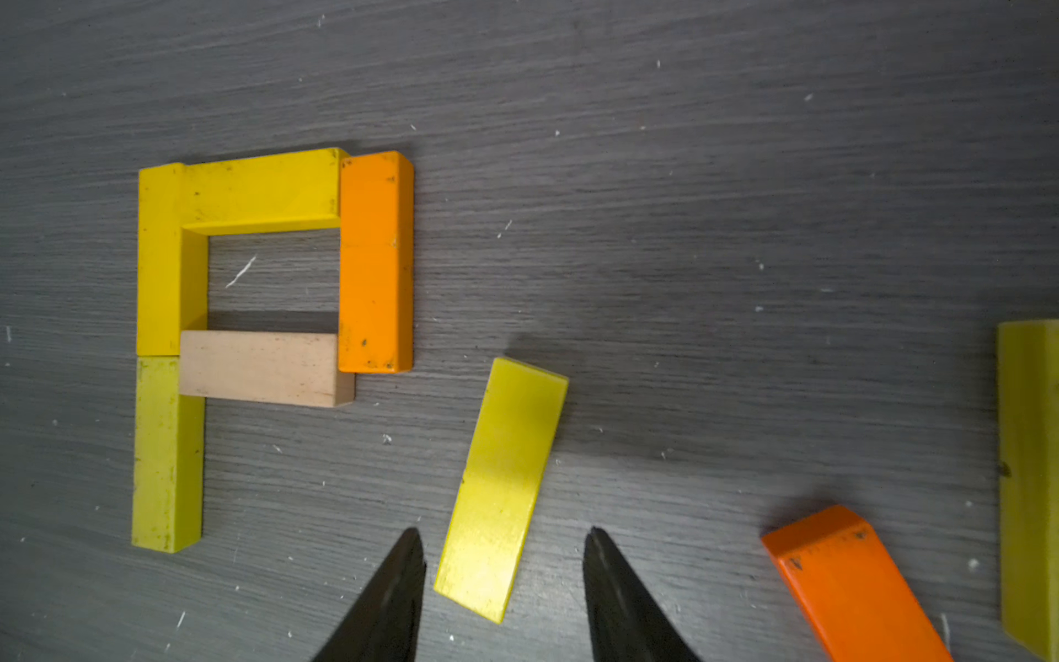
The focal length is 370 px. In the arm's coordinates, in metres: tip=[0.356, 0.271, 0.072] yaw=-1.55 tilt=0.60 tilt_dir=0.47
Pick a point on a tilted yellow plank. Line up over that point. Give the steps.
Tilted yellow plank: pixel (504, 487)
Going straight down, the gripper lands at: (553, 479)
Gap right in the picture ≈ -0.016 m
Gap up in the picture ≈ -0.001 m
Picture right, in the arm's axes = (cos(yaw), sin(yaw)) = (cos(-1.55), sin(-1.55)) = (0.021, -1.000)
Picture up, in the arm's axes = (-sin(yaw), cos(yaw)) = (1.000, 0.021)
Move = gap right * picture right + gap up * picture up = -0.016 * (0.021, -1.000) + (-0.001) * (1.000, 0.021) = (-0.001, 0.016) m
Target = tip + move = (0.356, 0.271) + (-0.001, 0.016) = (0.355, 0.287) m
Distance to move = sqrt((-0.001)^2 + 0.016^2) = 0.016 m
Lined up before moving (within 0.02 m)? 0.016 < 0.02, so yes
